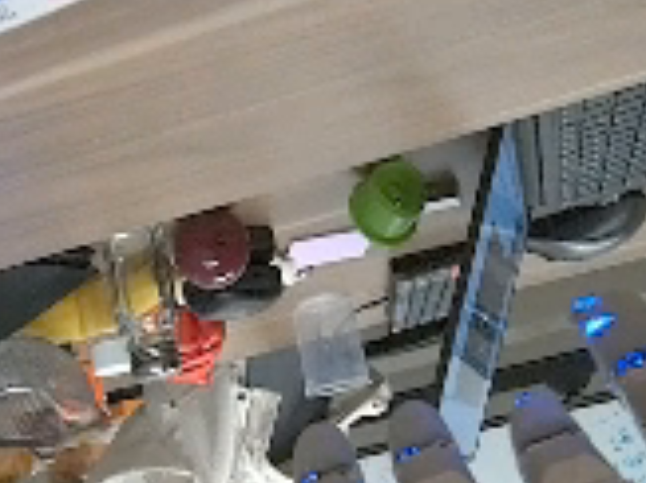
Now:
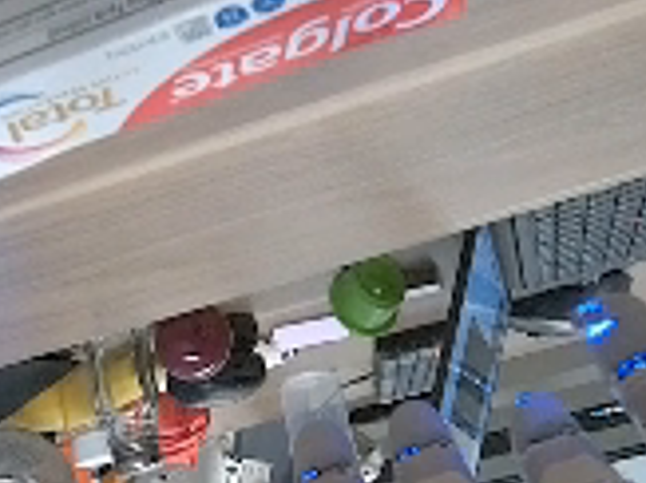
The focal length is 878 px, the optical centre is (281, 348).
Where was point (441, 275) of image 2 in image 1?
[462, 188]
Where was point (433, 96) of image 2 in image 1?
out of view
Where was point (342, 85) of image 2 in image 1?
out of view
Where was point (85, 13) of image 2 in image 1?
out of view
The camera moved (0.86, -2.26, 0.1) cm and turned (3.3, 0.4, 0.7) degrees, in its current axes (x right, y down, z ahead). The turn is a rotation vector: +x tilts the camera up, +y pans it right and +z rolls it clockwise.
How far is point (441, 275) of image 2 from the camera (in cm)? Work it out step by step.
Same point in image 1: (462, 188)
Lens distortion: small, but non-square pixels can throw off triangulation
Depth by eye ~ 66.7 cm
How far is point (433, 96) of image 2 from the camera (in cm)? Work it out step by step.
Same point in image 1: out of view, so can't triangulate
Depth by eye ~ 29.9 cm
